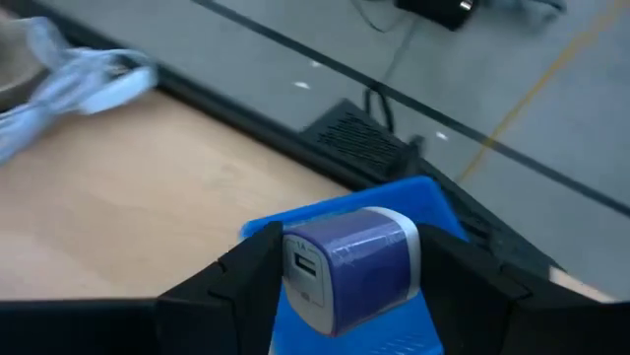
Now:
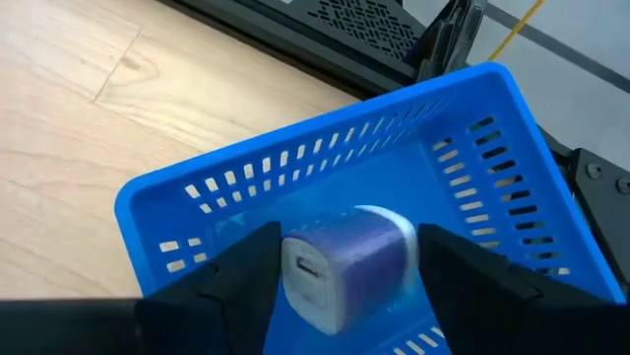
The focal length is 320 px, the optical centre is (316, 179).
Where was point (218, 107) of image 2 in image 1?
[274, 195]
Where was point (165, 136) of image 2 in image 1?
[245, 210]
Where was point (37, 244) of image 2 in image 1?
[173, 265]
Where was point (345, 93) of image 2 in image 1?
[344, 188]
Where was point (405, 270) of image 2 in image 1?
moved
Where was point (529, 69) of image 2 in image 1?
[502, 176]
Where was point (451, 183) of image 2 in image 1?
hidden
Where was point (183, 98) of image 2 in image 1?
[255, 189]
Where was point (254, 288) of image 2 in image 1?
on the gripper
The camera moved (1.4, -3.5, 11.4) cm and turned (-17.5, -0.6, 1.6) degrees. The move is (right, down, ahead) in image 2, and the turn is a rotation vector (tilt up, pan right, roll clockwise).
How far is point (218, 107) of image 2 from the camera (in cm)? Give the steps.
Same point in image 1: (274, 195)
Lens distortion: small
Corrected for the turn = (274, 195) rotated by (17.5, 0.6, -1.6) degrees = (275, 97)
Disparity in x = 275 − 218 = 57 px
Pixels from centre = 275 − 316 = -41 px
Depth = (focal length × move right − pixels from centre × move ahead) ÷ disparity = (320 × 1.4 − (-41) × 11.4) ÷ 57 = (448 − (-467.4)) ÷ 57 = 915.4 ÷ 57 = 16.1 cm
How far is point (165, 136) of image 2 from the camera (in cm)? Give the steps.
Same point in image 1: (245, 210)
Lens distortion: small
Corrected for the turn = (245, 210) rotated by (17.5, 0.6, -1.6) degrees = (247, 113)
Disparity in x = 247 − 165 = 82 px
Pixels from centre = 247 − 316 = -69 px
Depth = (focal length × move right − pixels from centre × move ahead) ÷ disparity = (320 × 1.4 − (-69) × 11.4) ÷ 82 = (448 − (-786.6)) ÷ 82 = 1234.6 ÷ 82 = 15.1 cm
